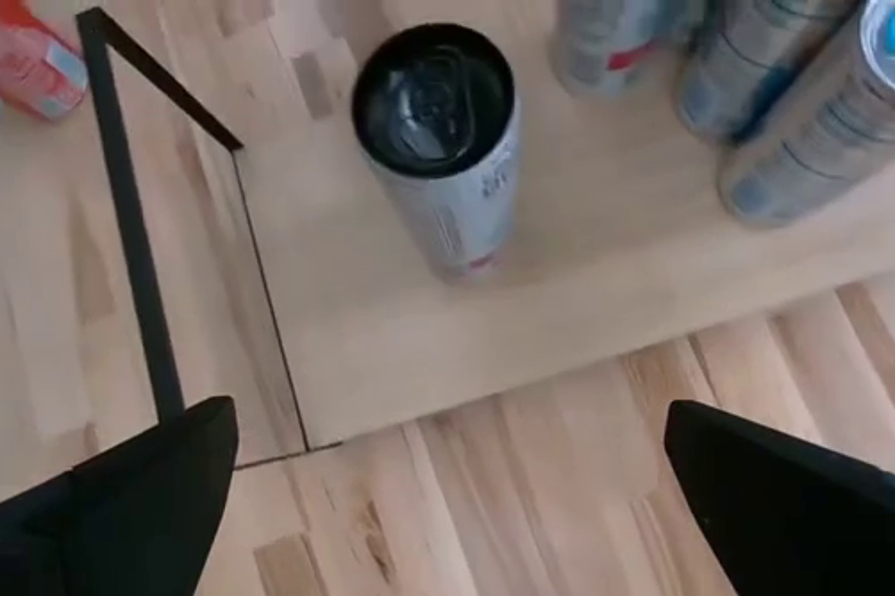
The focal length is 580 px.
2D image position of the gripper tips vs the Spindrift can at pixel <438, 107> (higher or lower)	lower
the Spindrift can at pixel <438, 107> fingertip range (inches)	4.9
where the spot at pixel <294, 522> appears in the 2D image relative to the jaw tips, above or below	below
